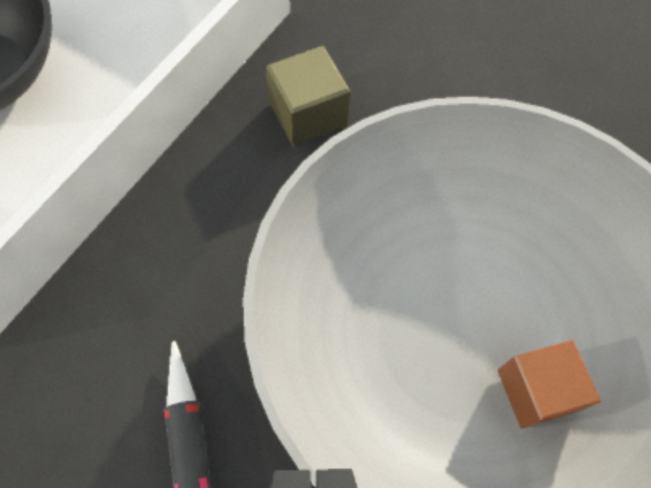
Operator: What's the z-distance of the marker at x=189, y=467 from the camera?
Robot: Roughly 20.5 centimeters.
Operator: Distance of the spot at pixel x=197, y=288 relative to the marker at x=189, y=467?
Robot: My estimate is 7.0 centimeters.
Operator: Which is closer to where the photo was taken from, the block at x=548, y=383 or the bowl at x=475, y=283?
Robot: I'd say the block.
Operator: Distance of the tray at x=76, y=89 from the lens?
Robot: Depth: 28.0 centimeters.
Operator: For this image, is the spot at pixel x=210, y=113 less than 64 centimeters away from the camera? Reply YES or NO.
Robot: YES.
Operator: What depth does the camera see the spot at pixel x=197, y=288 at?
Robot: Looks like 24.5 centimeters.
